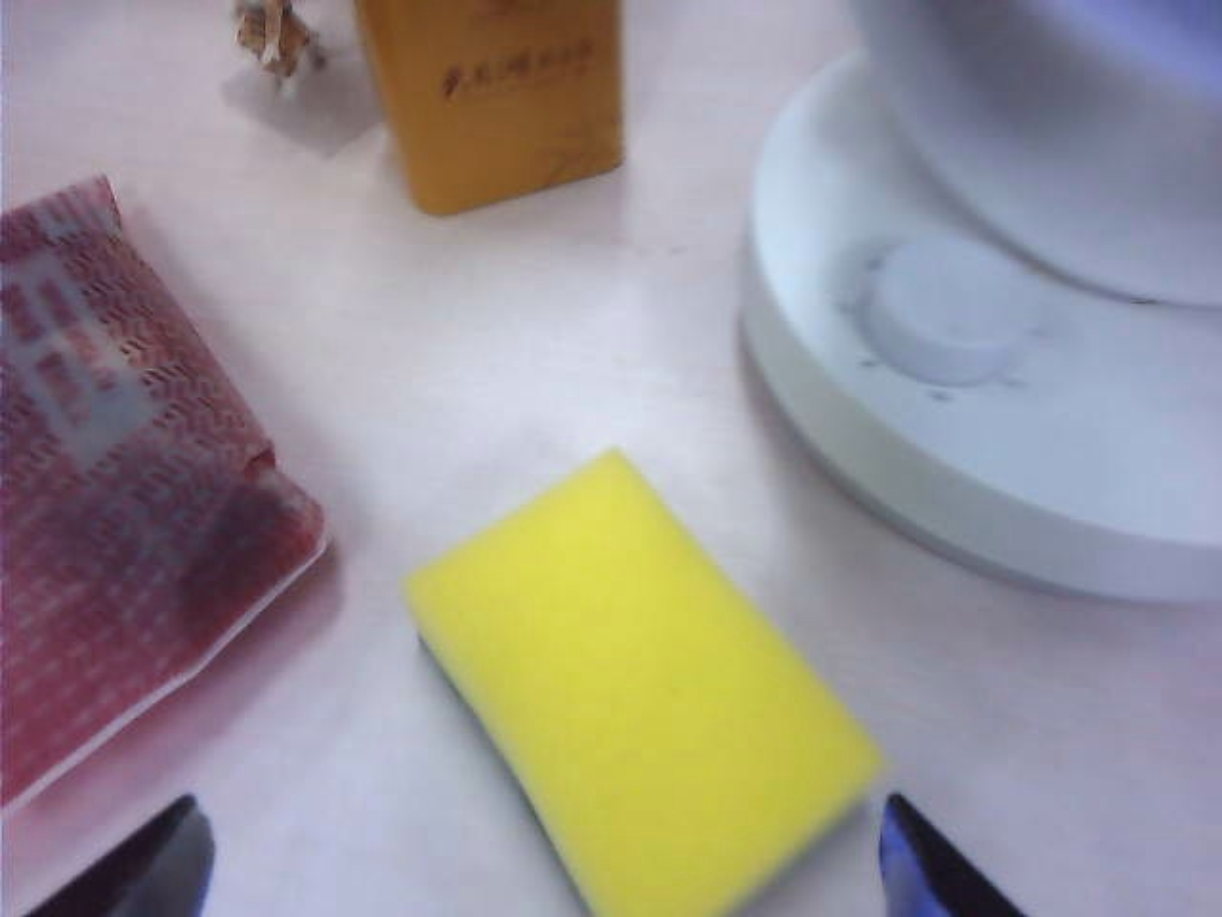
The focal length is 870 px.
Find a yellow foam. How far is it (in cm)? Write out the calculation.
Position in the image: (673, 740)
Opposite edges: (531, 505), (765, 879)
Size in pixels = √((765 - 531)² + (879 - 505)²) = 441 px
Actual size ≈ 10.2 cm
Distance from the camera = focal length × actual size / size in pixels = 870 × 10.2 / 441 = 20.1 cm
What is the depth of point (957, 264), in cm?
22.6
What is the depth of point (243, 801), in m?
0.216
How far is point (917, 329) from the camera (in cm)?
21.7
